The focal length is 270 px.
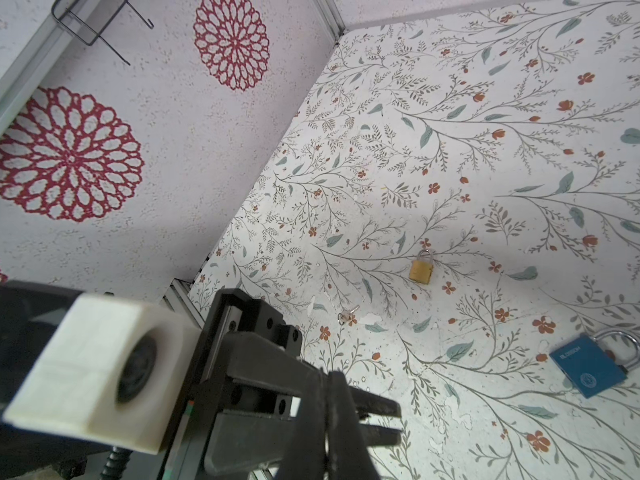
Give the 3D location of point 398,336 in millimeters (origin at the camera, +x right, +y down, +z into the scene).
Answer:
(98, 112, 337)

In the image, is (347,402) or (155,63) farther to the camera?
(155,63)

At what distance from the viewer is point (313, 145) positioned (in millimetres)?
565

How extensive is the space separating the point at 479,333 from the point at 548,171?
0.646 feet

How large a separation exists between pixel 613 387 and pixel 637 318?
0.199 feet

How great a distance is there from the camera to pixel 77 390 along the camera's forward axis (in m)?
0.076

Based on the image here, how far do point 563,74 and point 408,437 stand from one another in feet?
1.514

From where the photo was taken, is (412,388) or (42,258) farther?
(42,258)

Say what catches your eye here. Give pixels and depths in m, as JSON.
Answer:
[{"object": "small brass padlock", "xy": [421, 270], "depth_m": 0.339}, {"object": "floral table", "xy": [487, 123], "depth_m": 0.371}]

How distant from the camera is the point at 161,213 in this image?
0.596 meters

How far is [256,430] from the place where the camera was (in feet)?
0.380

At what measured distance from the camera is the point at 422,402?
0.978ft

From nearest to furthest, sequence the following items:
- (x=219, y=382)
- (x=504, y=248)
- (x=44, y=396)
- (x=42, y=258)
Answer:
(x=44, y=396) < (x=219, y=382) < (x=504, y=248) < (x=42, y=258)

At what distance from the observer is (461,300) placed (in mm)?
311

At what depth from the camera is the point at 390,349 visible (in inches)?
13.21

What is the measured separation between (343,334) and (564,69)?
443 millimetres

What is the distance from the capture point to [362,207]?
17.21 inches

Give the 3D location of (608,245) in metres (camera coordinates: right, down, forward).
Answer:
(0.285, 0.005, 0.258)
